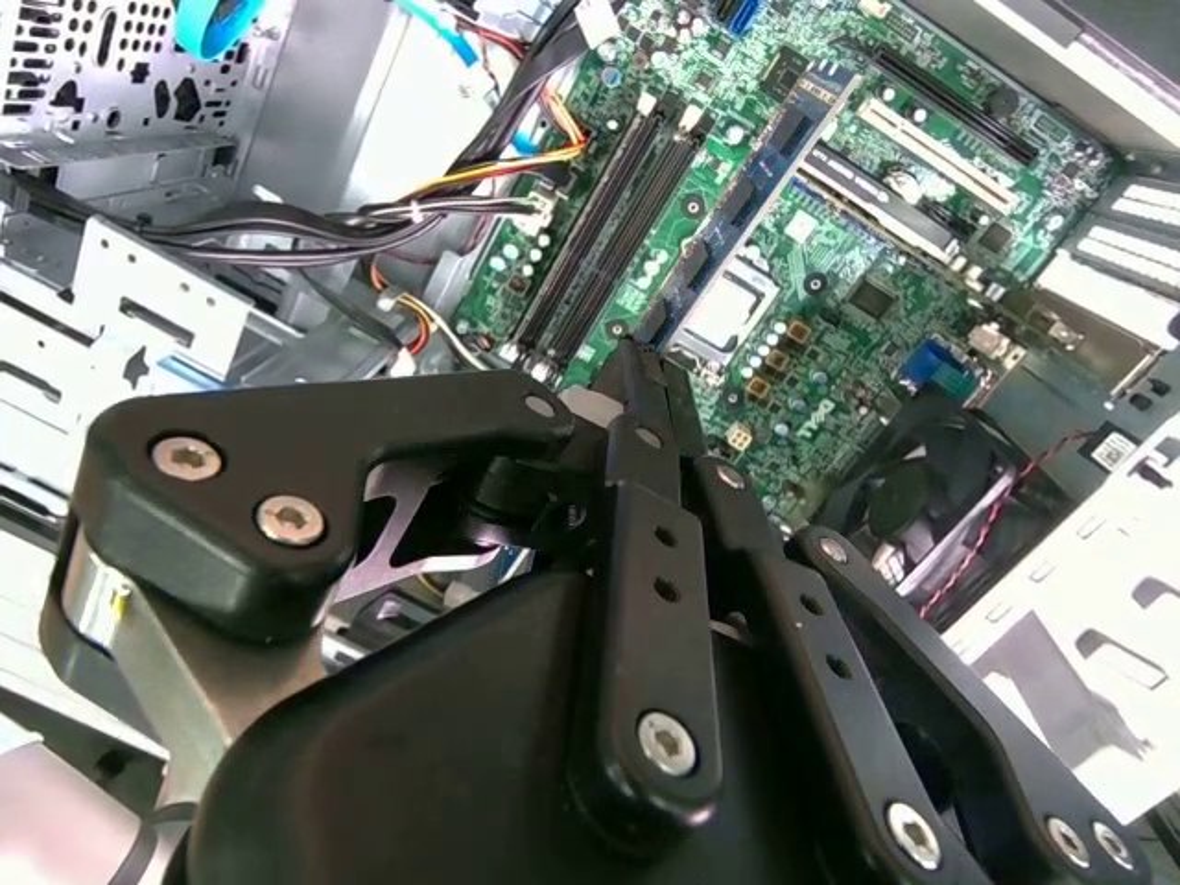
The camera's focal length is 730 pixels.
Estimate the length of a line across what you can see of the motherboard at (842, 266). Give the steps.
True size ≈ 24.7 cm
Endpoints: (569, 101), (1001, 362)
Size in the image = √((1001 − 569)² + (362 − 101)²) = 505 px
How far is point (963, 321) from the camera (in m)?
0.38
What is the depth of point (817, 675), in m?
0.08
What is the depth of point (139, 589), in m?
0.07
